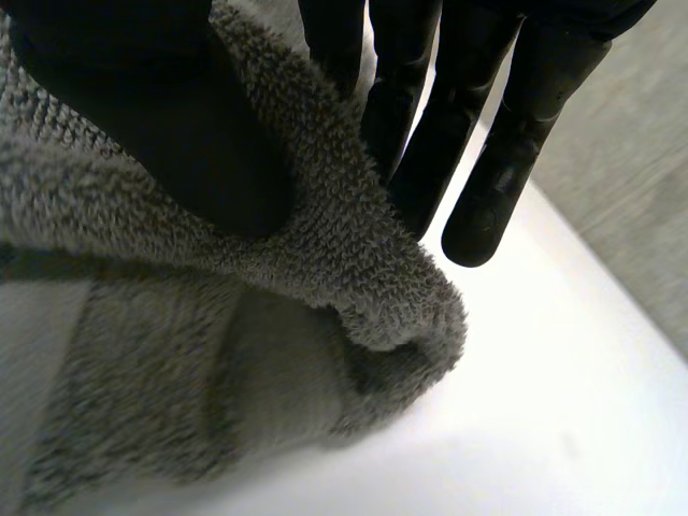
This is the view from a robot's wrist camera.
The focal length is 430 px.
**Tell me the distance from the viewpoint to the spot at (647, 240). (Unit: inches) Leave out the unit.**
20.0

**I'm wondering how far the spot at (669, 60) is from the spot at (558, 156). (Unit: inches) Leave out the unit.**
6.1

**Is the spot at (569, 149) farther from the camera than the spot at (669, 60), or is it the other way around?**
spot at (569, 149)

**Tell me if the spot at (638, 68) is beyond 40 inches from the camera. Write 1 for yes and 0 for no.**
0

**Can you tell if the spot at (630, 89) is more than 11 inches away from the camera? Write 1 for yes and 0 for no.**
1

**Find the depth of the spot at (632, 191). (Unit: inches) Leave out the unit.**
20.5

